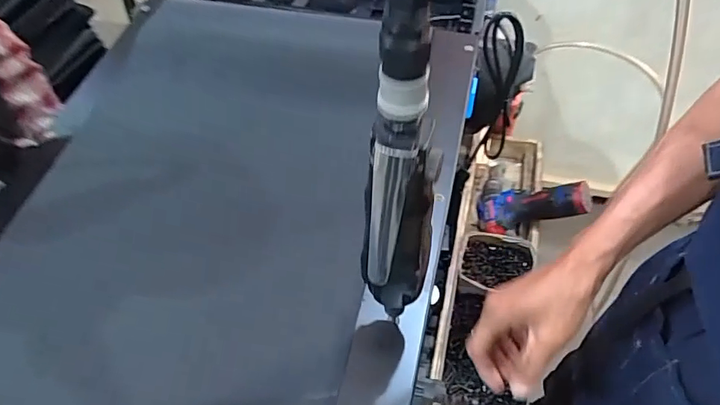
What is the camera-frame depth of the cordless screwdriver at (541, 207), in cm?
88.4
